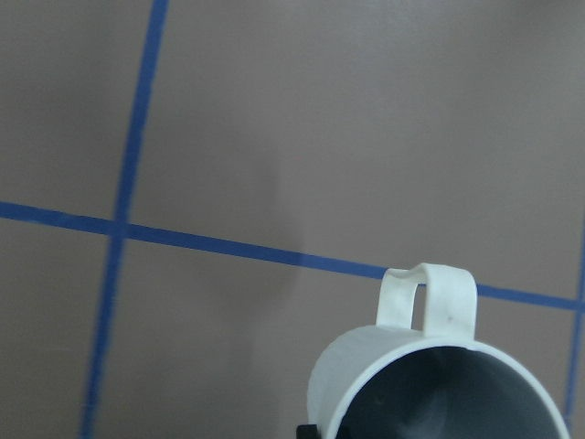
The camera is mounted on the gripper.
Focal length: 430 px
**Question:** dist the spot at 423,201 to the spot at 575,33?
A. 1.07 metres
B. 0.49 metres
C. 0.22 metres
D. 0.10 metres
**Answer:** C

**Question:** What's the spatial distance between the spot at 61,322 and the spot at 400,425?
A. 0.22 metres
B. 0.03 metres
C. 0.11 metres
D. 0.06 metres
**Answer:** A

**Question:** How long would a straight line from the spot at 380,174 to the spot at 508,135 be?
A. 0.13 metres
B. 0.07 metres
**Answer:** A

